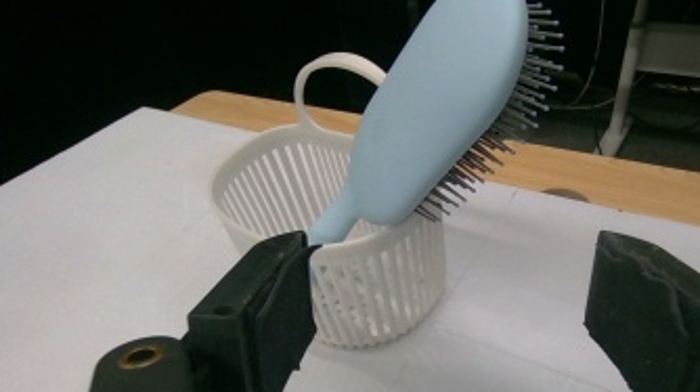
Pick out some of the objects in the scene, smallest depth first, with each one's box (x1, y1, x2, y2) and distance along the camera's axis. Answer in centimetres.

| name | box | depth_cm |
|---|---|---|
| light blue hairbrush | [308, 0, 562, 243] | 15.8 |
| white plastic basket | [212, 52, 446, 348] | 23.1 |

